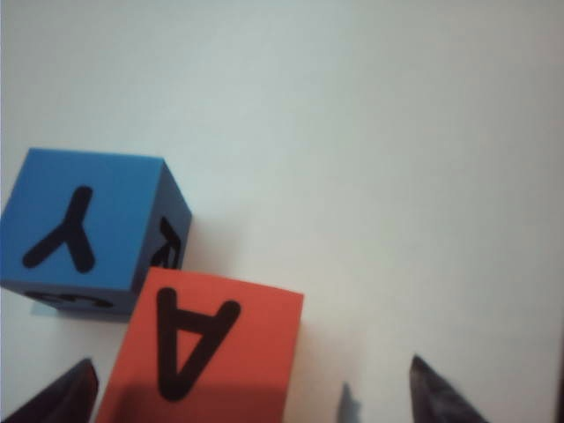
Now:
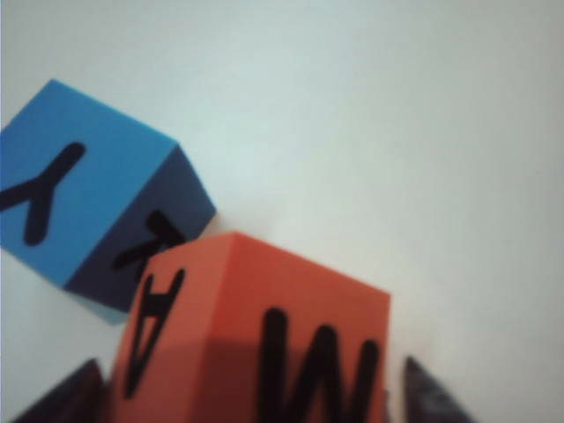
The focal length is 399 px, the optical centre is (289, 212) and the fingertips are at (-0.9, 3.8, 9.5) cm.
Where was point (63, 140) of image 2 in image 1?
[69, 188]
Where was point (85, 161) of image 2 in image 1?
[96, 198]
